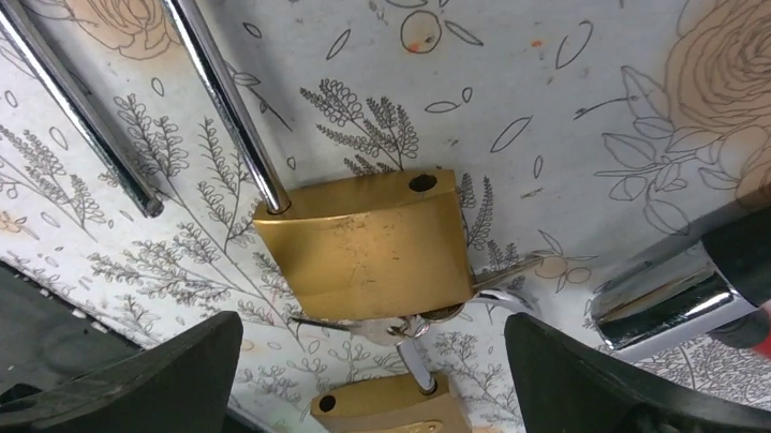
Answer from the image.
Suppose the smaller padlock located at (391, 412) and the larger brass padlock located at (367, 241) were shifted, keeping their distances from the camera, so it looked straight through both. Which would be at the back, the smaller padlock located at (391, 412) or the larger brass padlock located at (367, 241)?
=> The smaller padlock
Cutting a taut straight cable from the camera to each object, which object, the larger brass padlock located at (367, 241) or the smaller padlock located at (391, 412), gets the shorter cable?
=> The larger brass padlock
